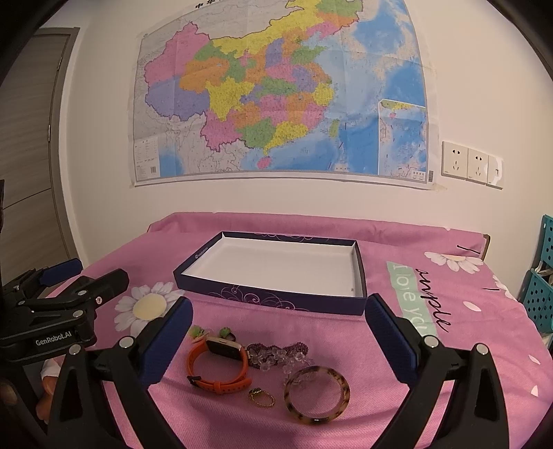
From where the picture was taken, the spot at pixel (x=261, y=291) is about 0.28 m away.
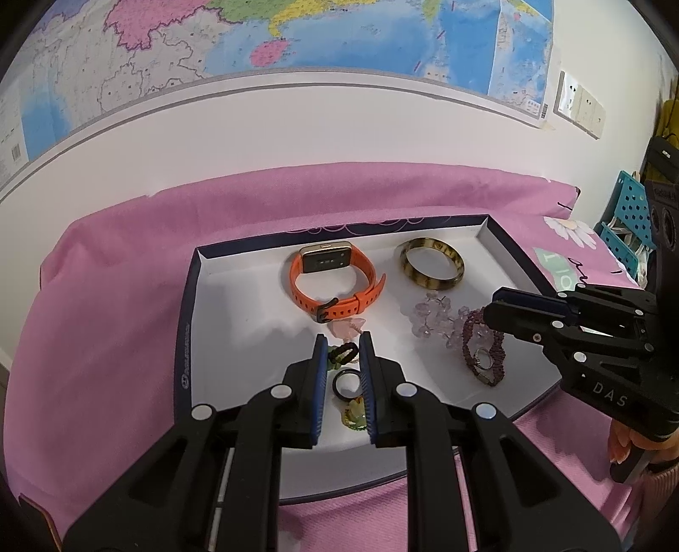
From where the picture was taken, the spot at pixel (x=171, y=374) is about 0.15 m away.
